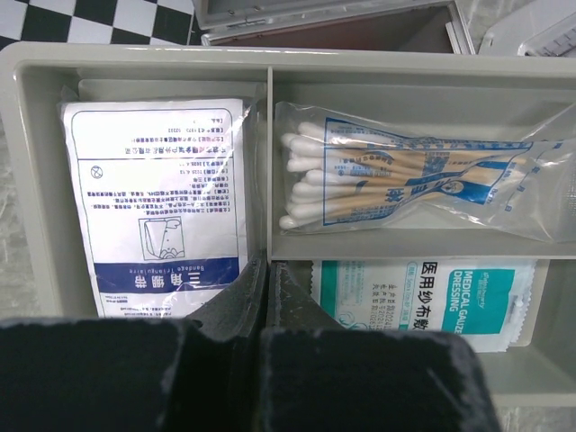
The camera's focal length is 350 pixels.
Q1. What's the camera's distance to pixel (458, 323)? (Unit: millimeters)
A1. 171 millimeters.

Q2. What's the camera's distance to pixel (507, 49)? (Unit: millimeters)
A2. 437 millimeters.

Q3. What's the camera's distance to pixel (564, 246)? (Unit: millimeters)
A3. 155 millimeters.

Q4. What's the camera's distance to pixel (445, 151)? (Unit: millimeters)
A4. 139 millimeters.

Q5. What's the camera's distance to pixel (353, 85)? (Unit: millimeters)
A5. 144 millimeters.

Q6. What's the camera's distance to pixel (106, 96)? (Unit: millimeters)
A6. 138 millimeters.

